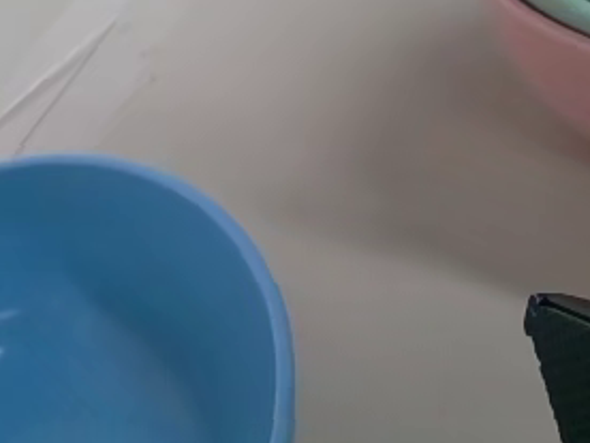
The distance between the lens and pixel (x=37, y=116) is 312 millimeters.
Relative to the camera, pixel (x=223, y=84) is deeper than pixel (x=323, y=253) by 64 millimeters.
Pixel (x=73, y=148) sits 293 millimeters from the camera.
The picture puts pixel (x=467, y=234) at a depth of 224 millimeters.
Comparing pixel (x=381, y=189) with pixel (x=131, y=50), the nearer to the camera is pixel (x=381, y=189).
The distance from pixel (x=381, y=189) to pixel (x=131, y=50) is 133 millimeters.
